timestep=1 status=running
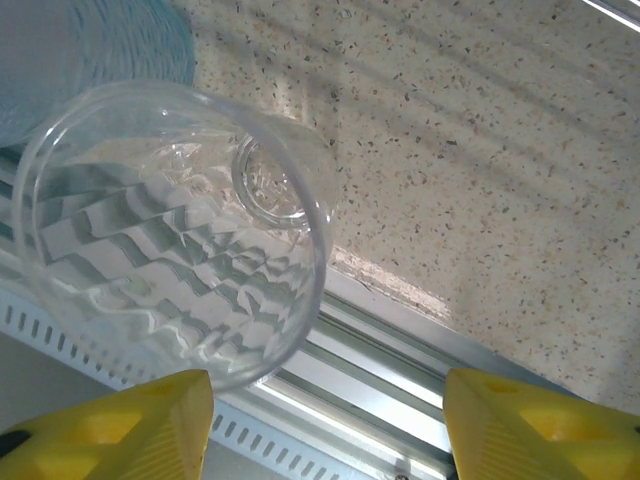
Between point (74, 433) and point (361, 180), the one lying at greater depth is point (361, 180).
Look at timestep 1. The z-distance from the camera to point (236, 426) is 29.5 cm.
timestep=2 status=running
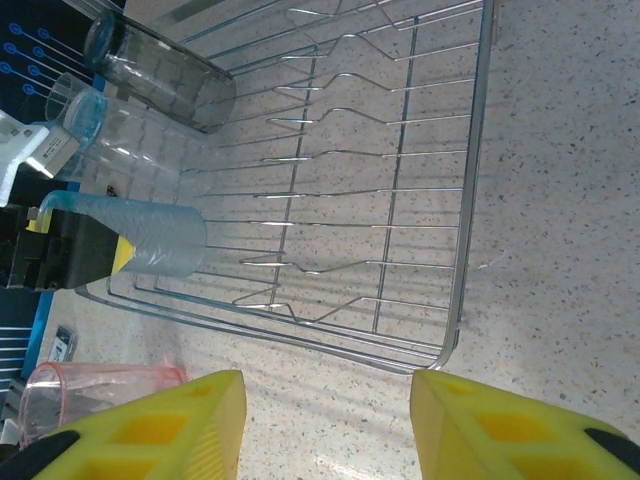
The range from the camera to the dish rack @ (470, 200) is 20.1 cm.
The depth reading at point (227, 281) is 44.5 cm.
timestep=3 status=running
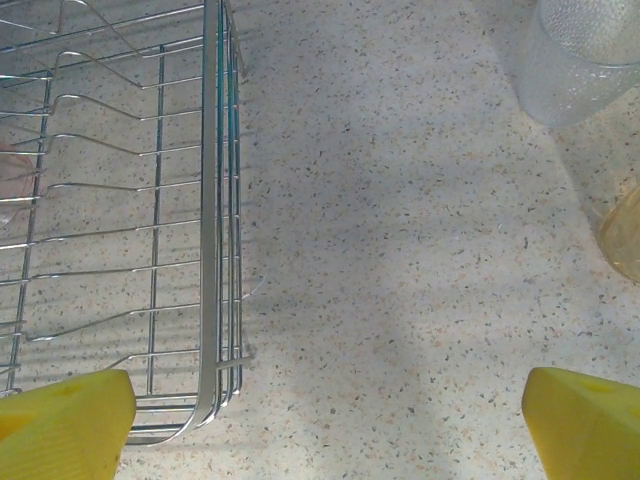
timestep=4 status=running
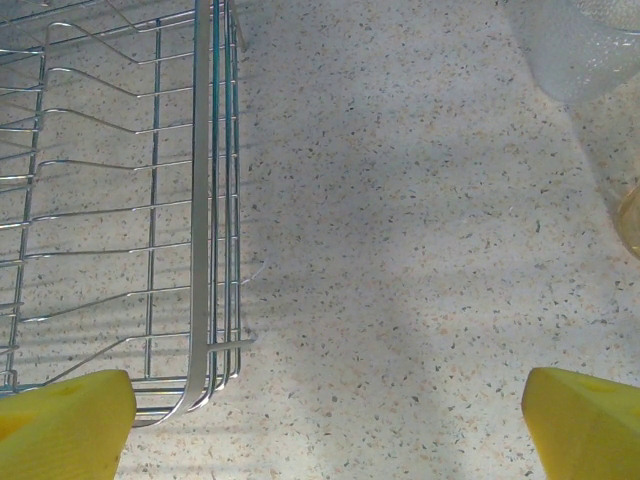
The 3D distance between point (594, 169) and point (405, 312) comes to 15.0 cm.
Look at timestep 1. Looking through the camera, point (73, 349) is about 29.6 cm away.
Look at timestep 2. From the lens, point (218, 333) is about 43.7 cm away.
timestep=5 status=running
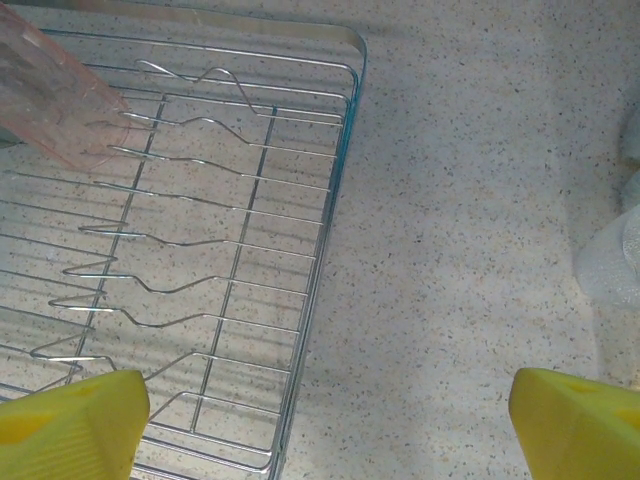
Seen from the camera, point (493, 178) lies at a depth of 34.4 cm.
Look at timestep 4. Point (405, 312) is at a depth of 25.1 cm.
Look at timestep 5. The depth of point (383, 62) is 38.6 cm.
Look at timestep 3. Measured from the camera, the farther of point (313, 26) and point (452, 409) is point (313, 26).
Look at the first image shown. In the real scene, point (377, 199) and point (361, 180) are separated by 1.4 cm, point to point.
